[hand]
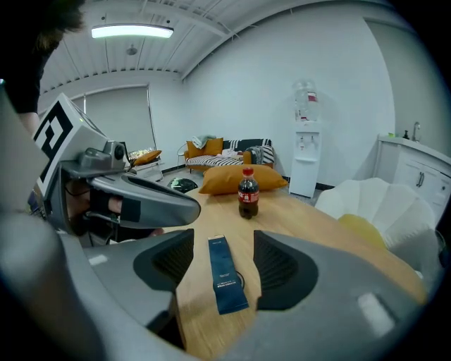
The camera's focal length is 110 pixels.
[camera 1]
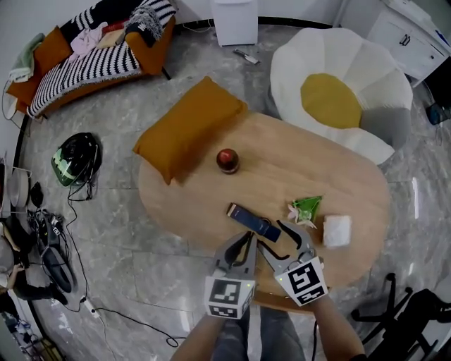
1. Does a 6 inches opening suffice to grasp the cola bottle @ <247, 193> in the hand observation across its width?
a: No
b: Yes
b
